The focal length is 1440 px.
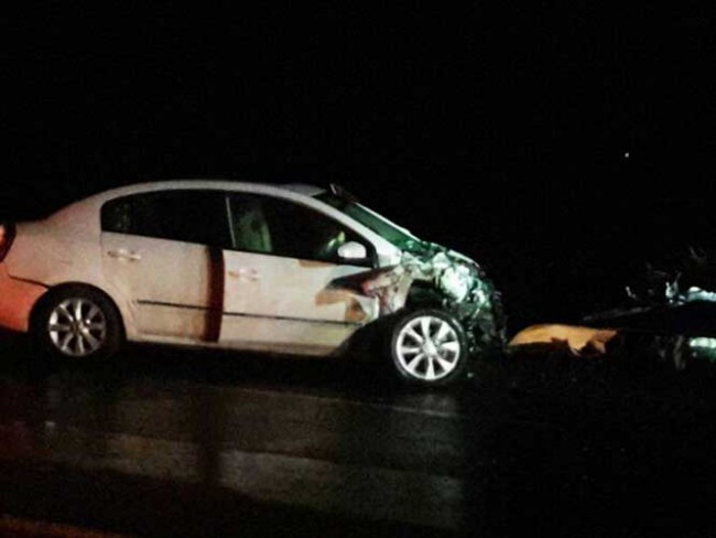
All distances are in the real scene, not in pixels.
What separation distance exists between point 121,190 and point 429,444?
3.87 m

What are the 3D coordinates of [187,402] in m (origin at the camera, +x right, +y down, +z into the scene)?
(-1.14, 0.89, 9.66)

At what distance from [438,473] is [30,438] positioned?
7.72 ft

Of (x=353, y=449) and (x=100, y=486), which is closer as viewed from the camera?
(x=100, y=486)

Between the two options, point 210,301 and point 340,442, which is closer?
point 340,442

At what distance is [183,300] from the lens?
432 inches

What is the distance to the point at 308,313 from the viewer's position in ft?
35.6

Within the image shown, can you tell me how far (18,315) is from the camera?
11055mm

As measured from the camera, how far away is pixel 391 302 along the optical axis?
10.9 m

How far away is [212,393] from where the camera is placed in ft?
33.0

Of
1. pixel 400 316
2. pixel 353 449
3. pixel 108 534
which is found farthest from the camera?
pixel 400 316

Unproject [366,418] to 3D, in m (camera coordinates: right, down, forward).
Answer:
(0.05, 0.97, 9.41)

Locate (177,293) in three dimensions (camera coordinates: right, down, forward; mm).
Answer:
(-1365, 188, 10953)

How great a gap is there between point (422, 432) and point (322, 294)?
215cm

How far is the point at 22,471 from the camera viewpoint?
24.2ft

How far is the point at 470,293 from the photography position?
36.9 ft

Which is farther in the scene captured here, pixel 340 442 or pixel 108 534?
pixel 340 442

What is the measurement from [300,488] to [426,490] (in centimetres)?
66

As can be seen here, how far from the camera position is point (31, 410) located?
9.14 metres

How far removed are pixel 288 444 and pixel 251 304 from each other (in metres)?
2.55

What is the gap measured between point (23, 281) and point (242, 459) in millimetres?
3698

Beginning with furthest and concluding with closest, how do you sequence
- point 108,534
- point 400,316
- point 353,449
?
1. point 400,316
2. point 353,449
3. point 108,534

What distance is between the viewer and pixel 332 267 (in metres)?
10.9
